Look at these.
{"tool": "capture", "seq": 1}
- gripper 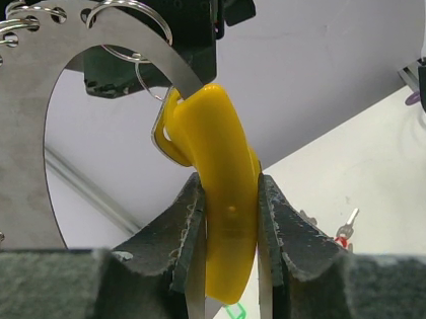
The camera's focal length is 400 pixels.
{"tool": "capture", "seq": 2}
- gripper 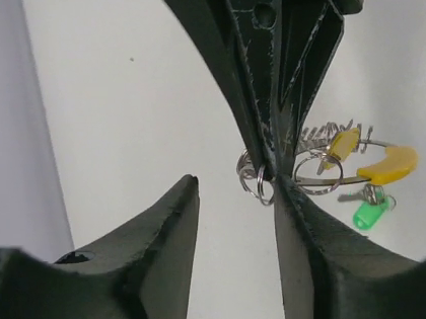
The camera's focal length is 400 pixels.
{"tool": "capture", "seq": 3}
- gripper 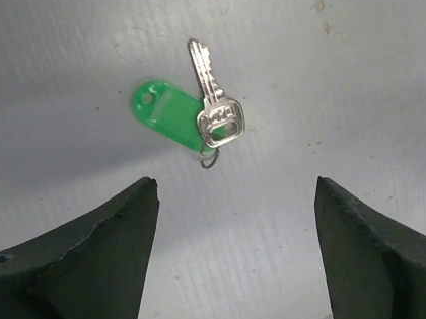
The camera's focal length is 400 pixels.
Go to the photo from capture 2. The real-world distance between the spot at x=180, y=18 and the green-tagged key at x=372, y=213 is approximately 14 inches.
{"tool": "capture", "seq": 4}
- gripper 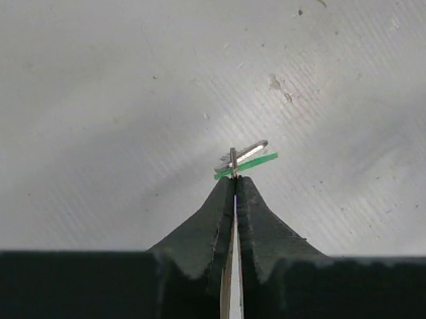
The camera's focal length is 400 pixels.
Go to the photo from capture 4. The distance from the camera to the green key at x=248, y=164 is 11 inches.
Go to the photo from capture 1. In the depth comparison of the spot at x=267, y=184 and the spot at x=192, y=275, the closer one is the spot at x=192, y=275.
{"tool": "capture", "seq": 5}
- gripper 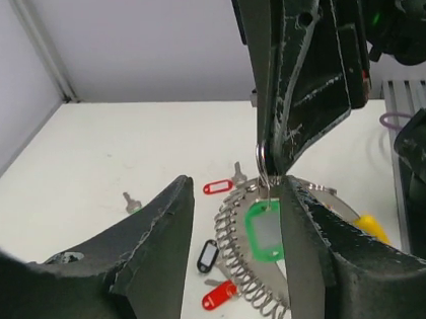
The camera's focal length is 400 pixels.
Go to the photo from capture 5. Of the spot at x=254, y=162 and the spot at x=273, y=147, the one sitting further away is the spot at x=254, y=162.
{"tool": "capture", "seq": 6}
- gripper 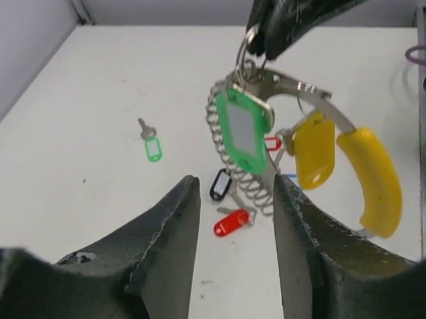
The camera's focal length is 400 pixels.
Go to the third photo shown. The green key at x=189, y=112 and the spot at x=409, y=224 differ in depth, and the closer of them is the green key at x=189, y=112.
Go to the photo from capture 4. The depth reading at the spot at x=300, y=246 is 3 inches.
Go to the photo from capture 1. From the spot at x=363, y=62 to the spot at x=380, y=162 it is 9 inches.
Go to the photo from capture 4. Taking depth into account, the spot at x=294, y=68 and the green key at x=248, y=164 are 3 inches apart.
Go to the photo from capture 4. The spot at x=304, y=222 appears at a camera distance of 11 inches.
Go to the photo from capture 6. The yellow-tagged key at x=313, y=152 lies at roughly 7 inches from the camera.
